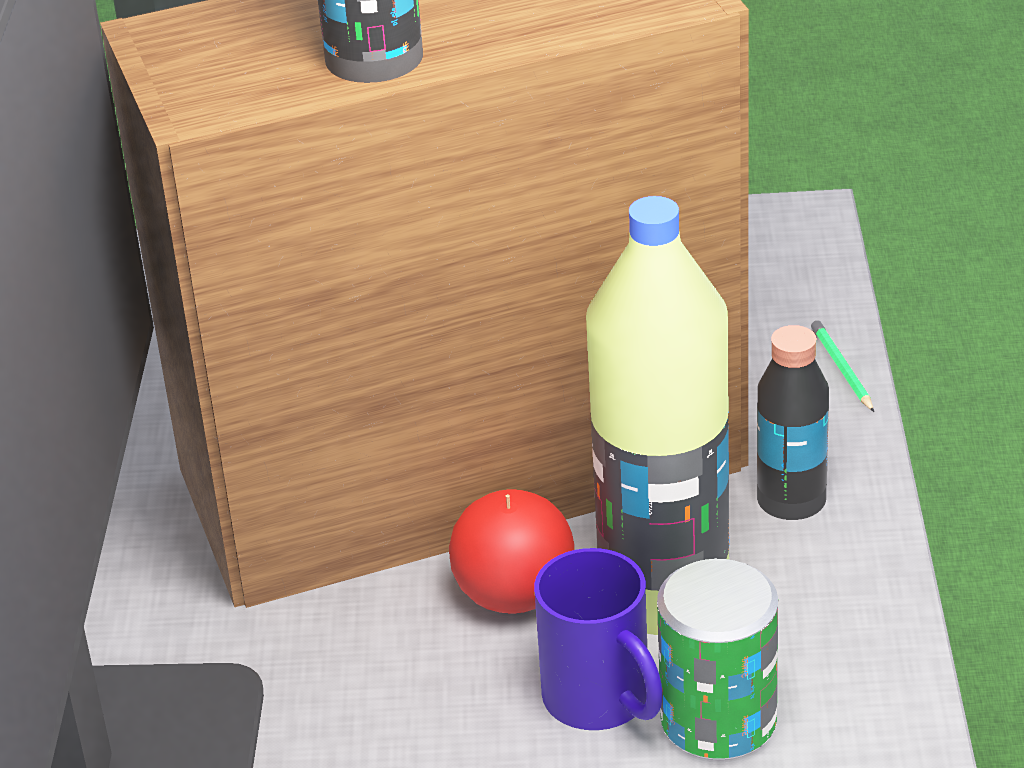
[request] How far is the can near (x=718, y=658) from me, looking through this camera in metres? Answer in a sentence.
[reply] Its depth is about 1.54m.
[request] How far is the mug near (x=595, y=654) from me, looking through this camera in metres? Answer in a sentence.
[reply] Its depth is about 1.59m.
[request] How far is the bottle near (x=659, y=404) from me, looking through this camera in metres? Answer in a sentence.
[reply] Its depth is about 1.57m.
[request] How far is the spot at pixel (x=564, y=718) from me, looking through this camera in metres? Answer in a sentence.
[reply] Its depth is about 1.63m.
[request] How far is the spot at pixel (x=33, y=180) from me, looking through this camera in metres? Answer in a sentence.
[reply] Its depth is about 1.42m.
